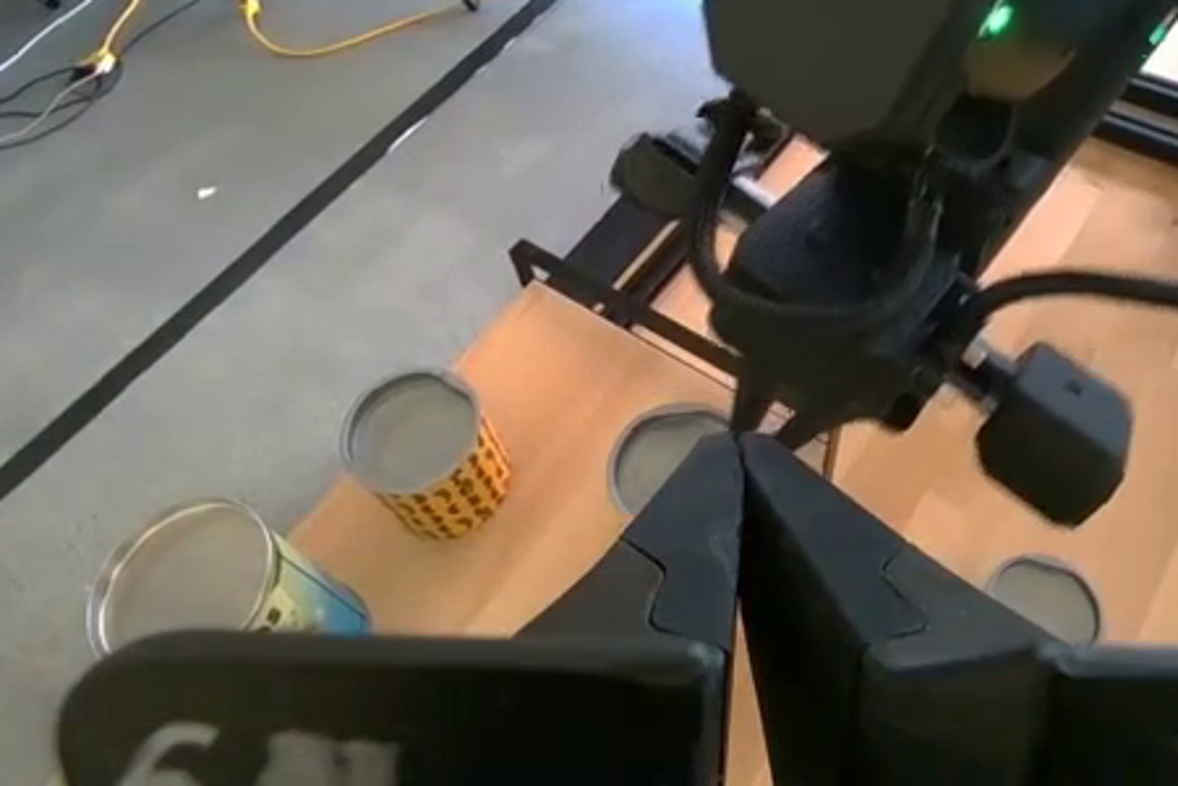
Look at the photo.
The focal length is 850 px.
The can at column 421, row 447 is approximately 3.3 inches in width.
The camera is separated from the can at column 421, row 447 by 15.1 inches.
